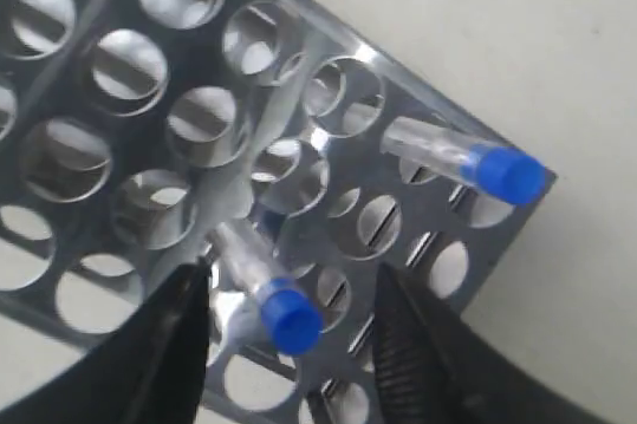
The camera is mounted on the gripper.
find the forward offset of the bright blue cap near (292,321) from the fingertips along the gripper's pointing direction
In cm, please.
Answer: 0.7
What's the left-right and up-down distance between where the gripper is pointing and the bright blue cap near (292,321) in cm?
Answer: left by 0.1, down by 0.9
